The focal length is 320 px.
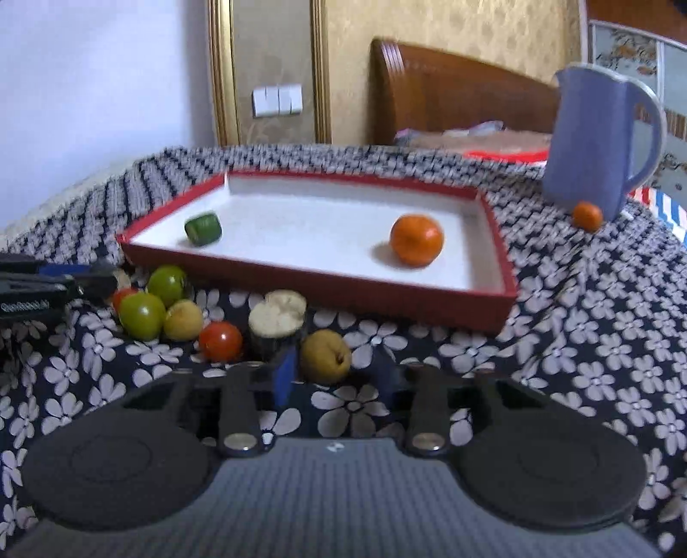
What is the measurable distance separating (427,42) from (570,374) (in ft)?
5.03

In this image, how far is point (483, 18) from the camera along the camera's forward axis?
3.928 feet

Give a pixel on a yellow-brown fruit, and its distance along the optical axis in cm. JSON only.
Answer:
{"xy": [325, 356], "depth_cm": 16.1}

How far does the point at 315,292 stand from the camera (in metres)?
0.20

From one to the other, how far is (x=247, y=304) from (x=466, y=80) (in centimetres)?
157.8

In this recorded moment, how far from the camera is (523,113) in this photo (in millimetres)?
1520

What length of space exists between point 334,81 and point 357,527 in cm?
128.4

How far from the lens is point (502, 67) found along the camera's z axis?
1.35m

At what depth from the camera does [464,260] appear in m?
0.26

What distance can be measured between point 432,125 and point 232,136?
0.82 m

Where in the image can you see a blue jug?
[600,137]

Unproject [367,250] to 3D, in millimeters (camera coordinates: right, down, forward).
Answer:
(29, -19, 277)

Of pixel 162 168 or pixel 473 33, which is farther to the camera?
pixel 473 33

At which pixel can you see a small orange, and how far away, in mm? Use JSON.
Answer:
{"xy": [588, 216], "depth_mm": 309}

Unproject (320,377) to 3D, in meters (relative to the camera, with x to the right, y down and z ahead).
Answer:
(-0.007, 0.055, 0.160)

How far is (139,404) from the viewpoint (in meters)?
0.07

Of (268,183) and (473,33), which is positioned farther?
(473,33)

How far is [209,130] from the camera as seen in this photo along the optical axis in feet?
3.27

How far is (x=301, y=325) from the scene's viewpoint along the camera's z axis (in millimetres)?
171
